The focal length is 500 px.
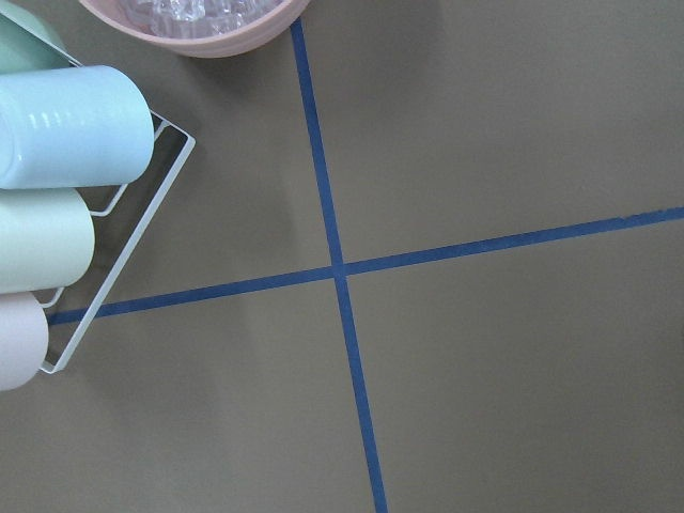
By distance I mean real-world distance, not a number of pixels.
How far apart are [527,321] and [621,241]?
10.0cm

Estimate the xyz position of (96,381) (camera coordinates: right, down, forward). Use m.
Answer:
(-0.212, 0.105, 0.428)

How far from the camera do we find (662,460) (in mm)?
403

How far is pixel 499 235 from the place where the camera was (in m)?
0.409

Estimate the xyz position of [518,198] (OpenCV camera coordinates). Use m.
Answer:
(0.145, -0.050, 0.408)

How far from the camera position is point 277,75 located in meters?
0.417

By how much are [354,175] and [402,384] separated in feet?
0.585

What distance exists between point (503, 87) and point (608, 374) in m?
0.250

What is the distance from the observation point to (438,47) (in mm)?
410

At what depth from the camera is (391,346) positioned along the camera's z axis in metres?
0.414

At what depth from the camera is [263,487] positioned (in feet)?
1.381

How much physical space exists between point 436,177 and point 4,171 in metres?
0.300

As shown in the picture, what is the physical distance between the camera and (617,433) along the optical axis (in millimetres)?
405

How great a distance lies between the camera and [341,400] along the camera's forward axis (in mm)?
417

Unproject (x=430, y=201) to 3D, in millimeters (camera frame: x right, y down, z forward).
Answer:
(73, -48, 412)

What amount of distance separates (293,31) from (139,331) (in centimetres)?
28.6

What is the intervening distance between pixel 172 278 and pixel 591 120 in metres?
0.371

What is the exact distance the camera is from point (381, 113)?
413mm
